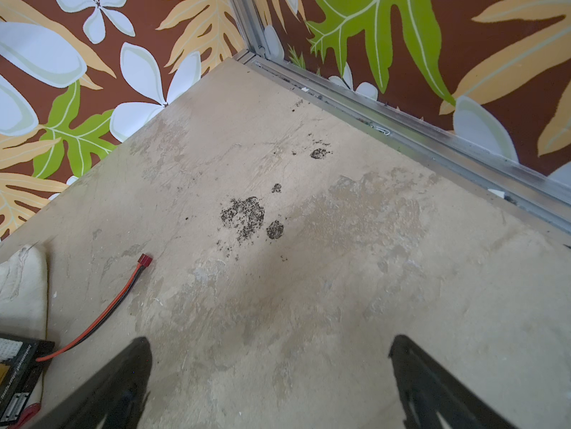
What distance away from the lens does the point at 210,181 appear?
12.11 inches

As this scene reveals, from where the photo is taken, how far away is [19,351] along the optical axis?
0.753 feet

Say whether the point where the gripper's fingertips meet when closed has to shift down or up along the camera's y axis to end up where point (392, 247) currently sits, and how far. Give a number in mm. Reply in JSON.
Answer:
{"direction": "up", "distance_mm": 25}

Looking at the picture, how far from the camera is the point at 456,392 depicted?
7.1 centimetres

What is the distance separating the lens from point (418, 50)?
0.821 feet

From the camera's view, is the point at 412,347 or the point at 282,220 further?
the point at 282,220

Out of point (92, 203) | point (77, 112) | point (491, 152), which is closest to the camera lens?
point (491, 152)

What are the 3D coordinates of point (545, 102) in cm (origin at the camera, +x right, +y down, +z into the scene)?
(19.7, -8.1, 19.8)

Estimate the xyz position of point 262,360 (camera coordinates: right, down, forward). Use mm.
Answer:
(-18, 106, 187)

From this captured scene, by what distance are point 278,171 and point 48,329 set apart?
32.3cm

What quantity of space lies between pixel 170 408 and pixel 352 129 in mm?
299

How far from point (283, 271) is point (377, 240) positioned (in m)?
0.084

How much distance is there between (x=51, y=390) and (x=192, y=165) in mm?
275

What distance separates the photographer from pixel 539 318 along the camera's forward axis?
0.155 m

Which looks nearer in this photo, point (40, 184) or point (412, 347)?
point (412, 347)

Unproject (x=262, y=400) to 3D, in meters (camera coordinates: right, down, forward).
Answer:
(-0.017, 0.126, 0.175)

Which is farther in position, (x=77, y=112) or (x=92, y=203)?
(x=77, y=112)

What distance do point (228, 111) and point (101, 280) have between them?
0.279 meters

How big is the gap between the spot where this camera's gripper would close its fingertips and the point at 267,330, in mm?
110

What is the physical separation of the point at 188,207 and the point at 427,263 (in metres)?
0.256

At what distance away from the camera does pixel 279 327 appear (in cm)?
19.5

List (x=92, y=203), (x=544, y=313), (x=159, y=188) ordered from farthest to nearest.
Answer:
(x=92, y=203)
(x=159, y=188)
(x=544, y=313)

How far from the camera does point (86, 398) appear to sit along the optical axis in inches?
2.40

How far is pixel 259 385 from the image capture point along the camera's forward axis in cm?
17.9

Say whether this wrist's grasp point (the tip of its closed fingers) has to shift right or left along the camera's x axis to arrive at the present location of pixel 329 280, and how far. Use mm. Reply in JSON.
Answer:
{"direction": "right", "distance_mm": 43}

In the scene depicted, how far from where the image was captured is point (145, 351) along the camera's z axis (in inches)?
3.42

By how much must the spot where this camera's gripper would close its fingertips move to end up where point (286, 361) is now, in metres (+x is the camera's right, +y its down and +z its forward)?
(0.008, 0.053, 0.088)
